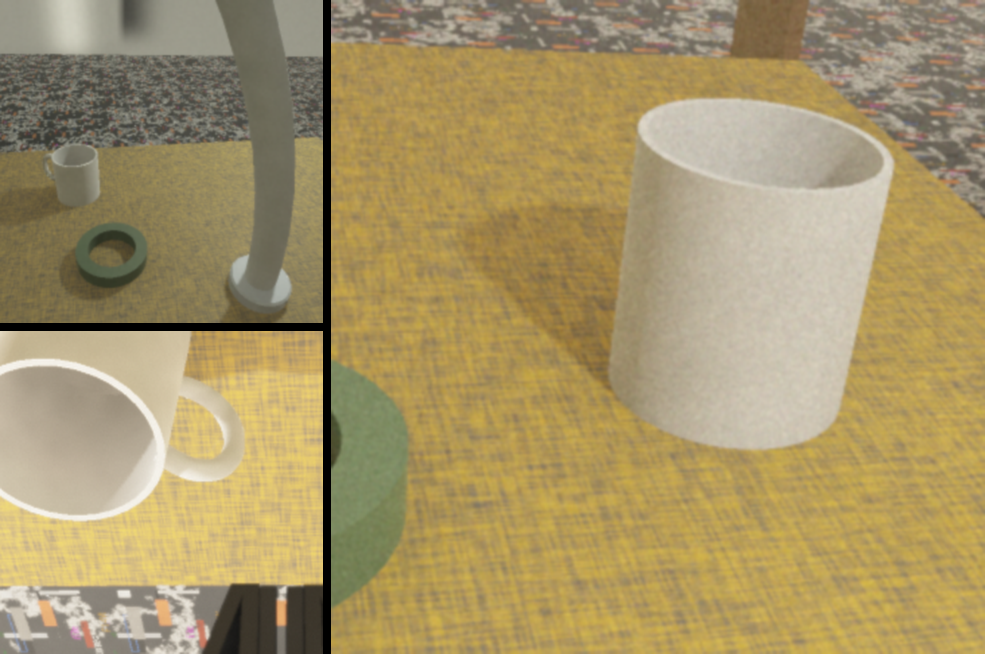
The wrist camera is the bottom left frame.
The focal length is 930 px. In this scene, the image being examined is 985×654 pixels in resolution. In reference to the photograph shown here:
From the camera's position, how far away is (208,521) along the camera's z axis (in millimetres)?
535

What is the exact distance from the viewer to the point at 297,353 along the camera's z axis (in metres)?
0.45

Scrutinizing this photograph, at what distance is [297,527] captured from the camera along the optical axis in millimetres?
529

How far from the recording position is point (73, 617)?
183.5 centimetres
